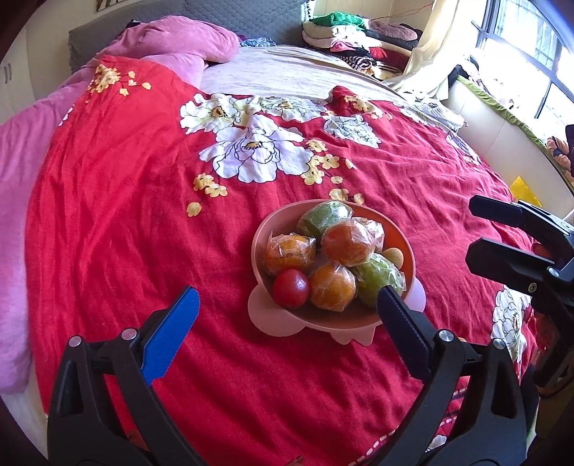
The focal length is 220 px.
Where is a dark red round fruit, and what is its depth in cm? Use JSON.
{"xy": [291, 284], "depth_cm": 15.9}
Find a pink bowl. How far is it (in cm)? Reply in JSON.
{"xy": [282, 222], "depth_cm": 21.3}
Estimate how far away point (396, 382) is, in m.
0.136
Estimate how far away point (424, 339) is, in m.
0.063
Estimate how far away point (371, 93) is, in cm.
61.6
